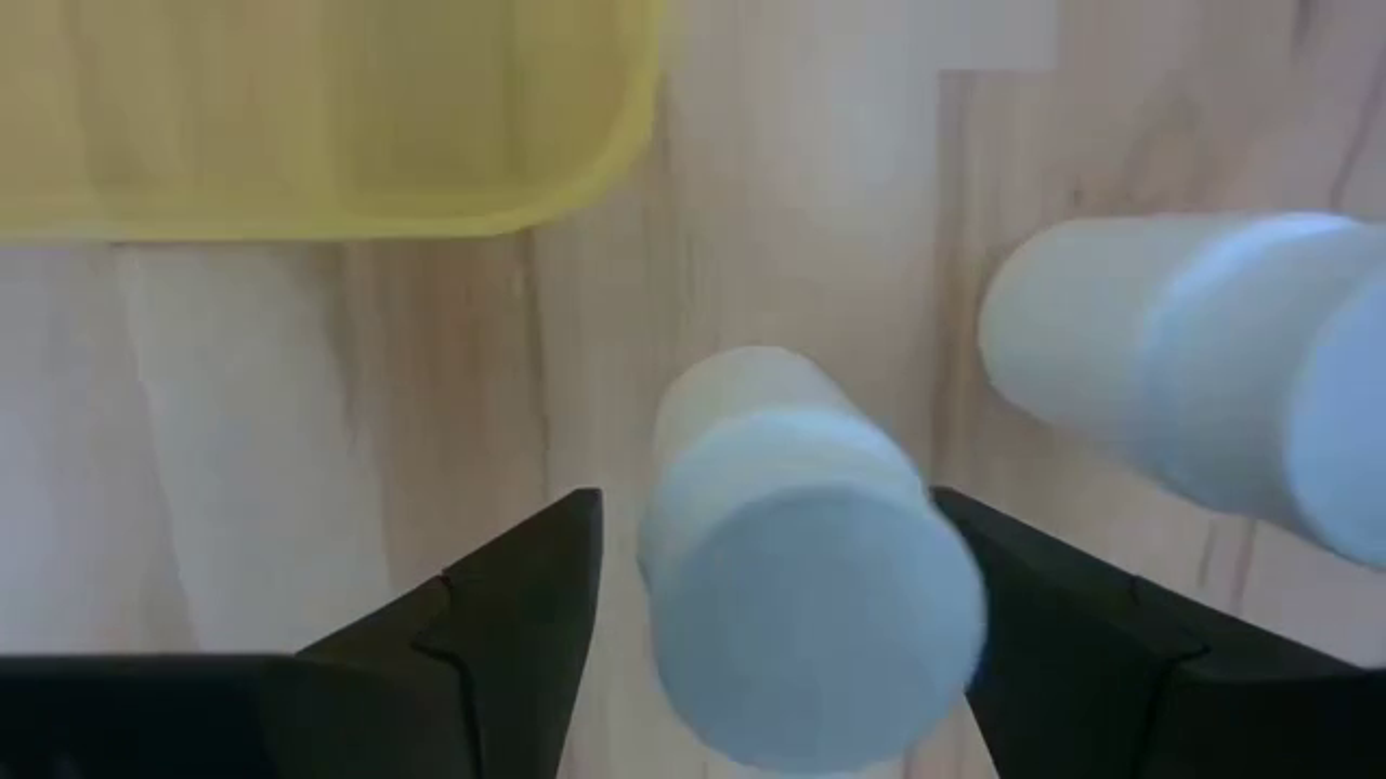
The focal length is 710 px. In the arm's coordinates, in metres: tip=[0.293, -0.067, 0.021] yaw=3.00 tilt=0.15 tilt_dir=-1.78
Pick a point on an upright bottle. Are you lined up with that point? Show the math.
Upright bottle: at (813, 568)
Going straight down, the gripper lands at: (765, 515)
Gap right in the image: about 0.001 m
Gap up in the image: about 0.007 m, ignoring height (the point only appears below the landing spot because of the viewpoint)
Image right, in the arm's axes = (cos(yaw), sin(yaw)) = (cos(3.00), sin(3.00)) = (-0.990, 0.141)
Image up, in the arm's axes = (-sin(yaw), cos(yaw)) = (-0.141, -0.990)
Move = gap right * image right + gap up * image up = 0.001 * (-0.990, 0.141) + 0.007 * (-0.141, -0.990) = (-0.002, -0.007) m
Goal = tip + move = (0.293, -0.067) + (-0.002, -0.007) = (0.291, -0.074) m
Length of the move = sqrt((-0.002)^2 + (-0.007)^2) = 0.007 m
Lined up (within 0.02 m)? 0.007 < 0.02, so yes
